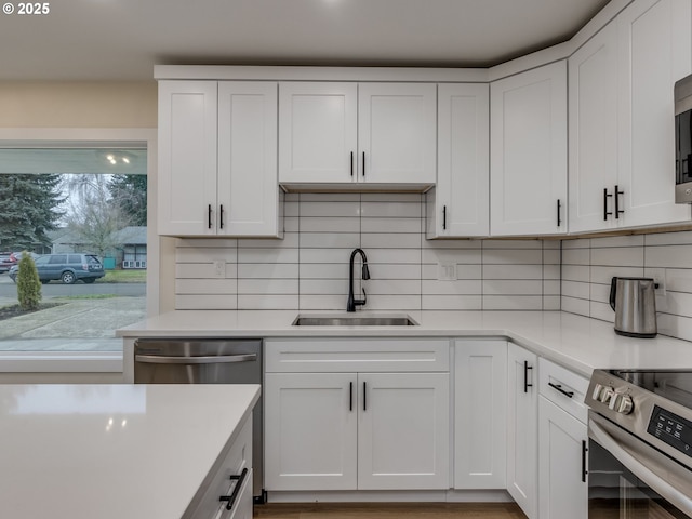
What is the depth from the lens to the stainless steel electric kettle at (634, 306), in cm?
177.9
